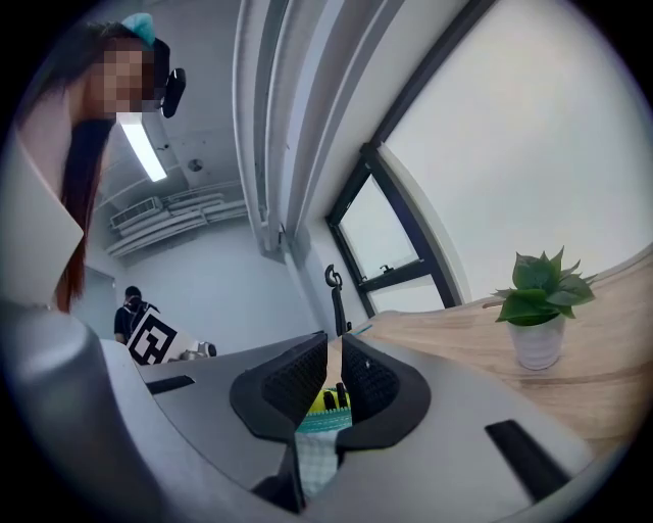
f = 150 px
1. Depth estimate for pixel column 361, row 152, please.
Around 0.96 meters.
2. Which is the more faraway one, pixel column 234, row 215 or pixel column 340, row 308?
Pixel column 234, row 215.
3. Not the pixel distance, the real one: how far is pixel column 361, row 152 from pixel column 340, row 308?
roughly 1.12 meters
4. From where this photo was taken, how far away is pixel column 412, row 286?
Roughly 1.02 meters.
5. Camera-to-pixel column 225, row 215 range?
It's about 2.15 meters away.
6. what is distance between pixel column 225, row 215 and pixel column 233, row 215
0.12 meters or so.
